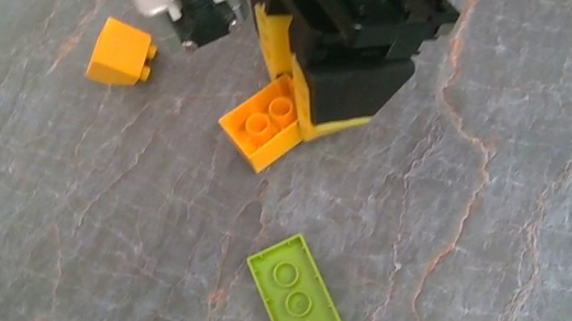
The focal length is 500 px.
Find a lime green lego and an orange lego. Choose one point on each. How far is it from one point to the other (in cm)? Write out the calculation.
Lime green lego: pixel (302, 313), depth ≈ 24.9 cm
Orange lego: pixel (263, 126), depth ≈ 27.9 cm
Offset across the image ≈ 9.8 cm
Depth offset = 27.9 − 24.9 = 3.0 cm
Straight-line distance = √(offset across the image² + depth offset²) = √(9.8² + 3.0²) = 10.2 cm
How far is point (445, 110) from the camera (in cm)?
28.6
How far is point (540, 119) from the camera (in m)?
0.274
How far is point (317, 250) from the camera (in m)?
0.271
